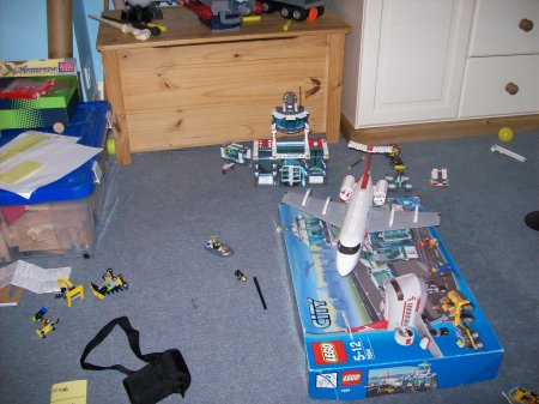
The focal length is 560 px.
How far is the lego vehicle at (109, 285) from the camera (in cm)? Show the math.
Endpoints: (90, 289), (123, 276)
Physical span: about 9.4 cm
Span in the image = sqrt((123 - 90)^2 + (289 - 276)^2) = 35 px
Depth = focal length * physical span / span in the image = 560 * 9.4 / 35 = 150.4 cm
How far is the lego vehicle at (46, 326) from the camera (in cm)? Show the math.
Endpoints: (36, 335), (58, 319)
Physical span: about 6.8 cm
Span in the image = sqrt((58 - 36)^2 + (335 - 319)^2) = 27 px
Depth = focal length * physical span / span in the image = 560 * 6.8 / 27 = 141.0 cm
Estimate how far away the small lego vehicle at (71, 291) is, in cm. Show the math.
Endpoints: (68, 278), (68, 307)
Physical span: about 7.5 cm
Span in the image = 307 - 278 = 29 px
Depth = focal length * physical span / span in the image = 560 * 7.5 / 29 = 144.8 cm
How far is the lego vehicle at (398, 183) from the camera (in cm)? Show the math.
Endpoints: (387, 183), (411, 183)
Physical span: about 8.1 cm
Span in the image = 411 - 387 = 24 px
Depth = focal length * physical span / span in the image = 560 * 8.1 / 24 = 189.0 cm
